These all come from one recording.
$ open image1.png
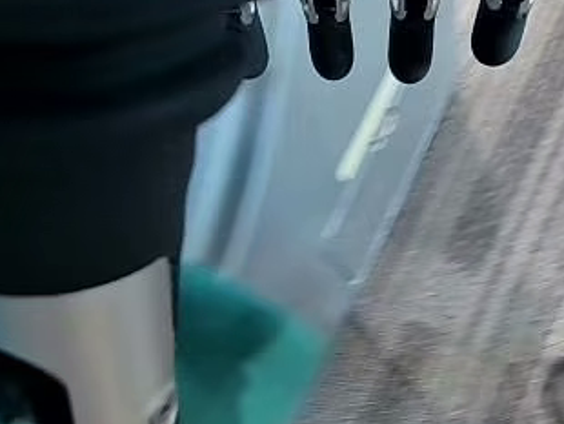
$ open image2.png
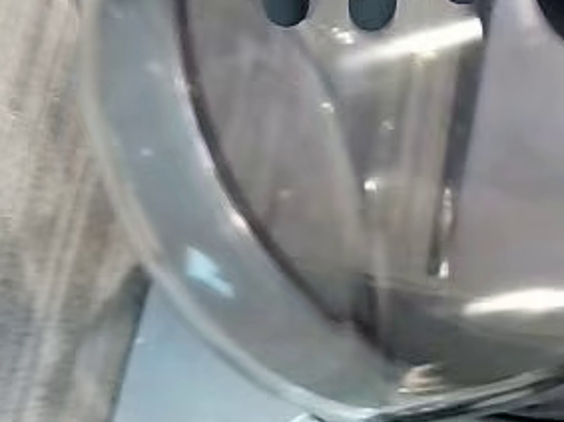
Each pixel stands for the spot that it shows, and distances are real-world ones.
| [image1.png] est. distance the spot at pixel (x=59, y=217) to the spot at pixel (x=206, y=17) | 0.9 inches. |
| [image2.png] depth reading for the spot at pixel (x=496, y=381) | 10.1 inches. |
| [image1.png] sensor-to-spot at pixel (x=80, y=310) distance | 2.5 inches. |
